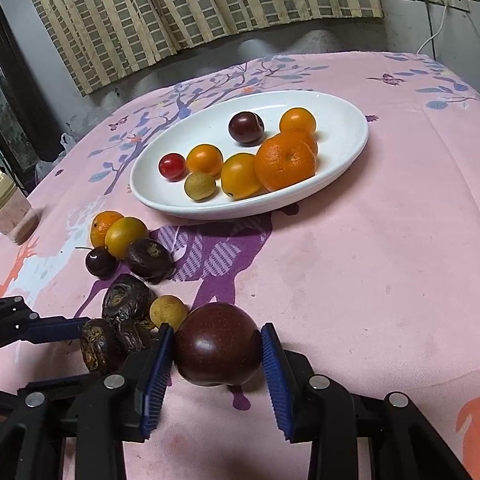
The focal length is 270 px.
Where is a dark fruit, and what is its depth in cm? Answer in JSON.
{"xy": [217, 342], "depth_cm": 10.6}
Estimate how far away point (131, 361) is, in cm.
9.0
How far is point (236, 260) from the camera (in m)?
0.194
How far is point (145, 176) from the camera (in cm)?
28.6
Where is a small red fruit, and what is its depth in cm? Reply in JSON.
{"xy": [172, 164], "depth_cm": 27.2}
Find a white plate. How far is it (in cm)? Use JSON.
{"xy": [342, 126], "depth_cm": 24.2}
